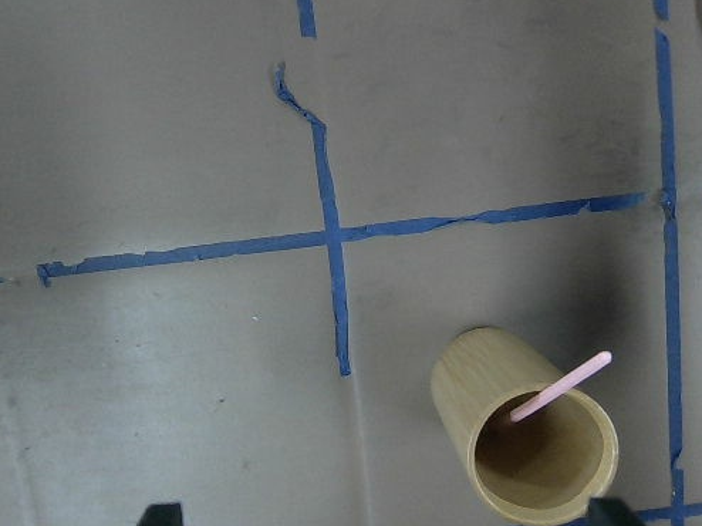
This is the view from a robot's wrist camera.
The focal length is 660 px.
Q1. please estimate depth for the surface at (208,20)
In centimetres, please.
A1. 43.5

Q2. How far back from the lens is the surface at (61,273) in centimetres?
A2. 45.5

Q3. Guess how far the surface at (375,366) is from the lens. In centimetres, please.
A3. 47.3

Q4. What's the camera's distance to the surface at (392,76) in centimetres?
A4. 44.4

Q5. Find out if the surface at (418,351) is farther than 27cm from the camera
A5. yes

